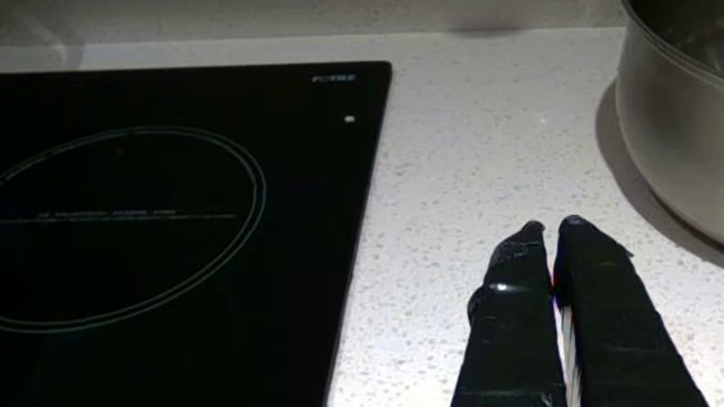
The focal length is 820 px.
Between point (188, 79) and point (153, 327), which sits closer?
point (153, 327)

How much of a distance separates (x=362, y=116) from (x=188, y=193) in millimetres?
108

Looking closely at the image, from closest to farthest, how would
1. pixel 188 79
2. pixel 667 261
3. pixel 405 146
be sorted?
pixel 667 261 < pixel 405 146 < pixel 188 79

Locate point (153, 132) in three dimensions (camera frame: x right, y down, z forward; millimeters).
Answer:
(-119, -40, 512)

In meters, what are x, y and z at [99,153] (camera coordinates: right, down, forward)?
(-0.147, -0.027, 0.505)

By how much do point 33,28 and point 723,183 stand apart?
1.654 feet

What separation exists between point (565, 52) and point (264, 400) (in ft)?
0.953

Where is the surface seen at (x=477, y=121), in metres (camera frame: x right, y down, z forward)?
(0.068, -0.047, 0.474)

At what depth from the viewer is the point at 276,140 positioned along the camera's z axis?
489mm

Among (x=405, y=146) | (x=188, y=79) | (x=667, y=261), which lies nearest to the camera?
(x=667, y=261)

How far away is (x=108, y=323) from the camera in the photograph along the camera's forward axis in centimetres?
40.1

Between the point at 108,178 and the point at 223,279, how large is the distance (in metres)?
0.115

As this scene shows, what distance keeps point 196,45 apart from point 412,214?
0.250m

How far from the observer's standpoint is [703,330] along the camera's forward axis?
337 millimetres

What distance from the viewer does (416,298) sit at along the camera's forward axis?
1.255 ft

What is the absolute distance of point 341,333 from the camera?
37.4cm

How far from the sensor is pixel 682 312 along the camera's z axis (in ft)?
1.138

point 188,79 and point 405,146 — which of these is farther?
point 188,79

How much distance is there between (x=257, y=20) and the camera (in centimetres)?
60.5

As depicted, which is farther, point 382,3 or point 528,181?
point 382,3

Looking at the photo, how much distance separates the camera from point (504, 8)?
0.561 meters

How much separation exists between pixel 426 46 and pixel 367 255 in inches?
7.21

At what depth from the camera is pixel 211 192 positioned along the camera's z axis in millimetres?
463
